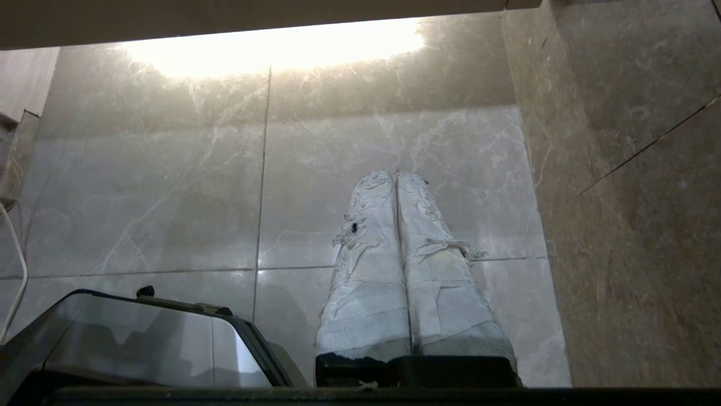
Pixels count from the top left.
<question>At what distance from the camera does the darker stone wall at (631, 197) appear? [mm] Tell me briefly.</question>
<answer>Roughly 448 mm.</answer>
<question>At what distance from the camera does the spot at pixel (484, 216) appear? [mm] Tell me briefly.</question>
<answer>About 712 mm.</answer>
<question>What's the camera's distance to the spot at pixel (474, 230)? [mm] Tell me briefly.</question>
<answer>It's about 705 mm away.</answer>
